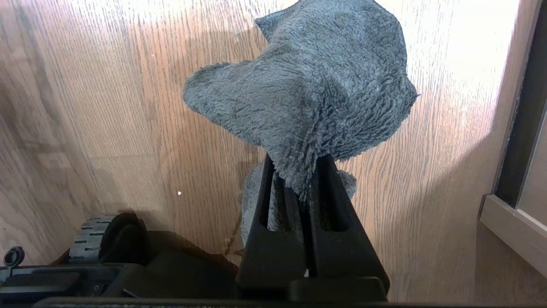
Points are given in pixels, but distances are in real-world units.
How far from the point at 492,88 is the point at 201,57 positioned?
49.2cm

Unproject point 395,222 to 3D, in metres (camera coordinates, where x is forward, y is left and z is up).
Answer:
(0.567, -0.247, -0.135)

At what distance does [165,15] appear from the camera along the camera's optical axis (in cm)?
42.4

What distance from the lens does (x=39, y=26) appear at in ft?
1.427

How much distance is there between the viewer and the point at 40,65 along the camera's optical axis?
45.9 cm

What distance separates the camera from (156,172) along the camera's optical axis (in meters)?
0.528

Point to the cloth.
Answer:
[316, 85]

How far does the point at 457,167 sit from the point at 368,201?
17.6cm

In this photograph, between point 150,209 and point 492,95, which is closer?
point 492,95

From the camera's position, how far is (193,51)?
1.451 ft

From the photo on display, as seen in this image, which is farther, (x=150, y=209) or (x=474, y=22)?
(x=150, y=209)

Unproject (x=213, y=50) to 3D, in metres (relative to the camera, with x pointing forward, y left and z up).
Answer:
(0.441, 0.098, 0.170)

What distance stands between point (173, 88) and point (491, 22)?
1.719 ft

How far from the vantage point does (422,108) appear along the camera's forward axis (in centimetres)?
47.7

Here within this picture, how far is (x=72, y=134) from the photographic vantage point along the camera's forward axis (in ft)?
1.653

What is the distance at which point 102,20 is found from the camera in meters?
0.429

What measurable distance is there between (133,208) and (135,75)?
26.7 centimetres
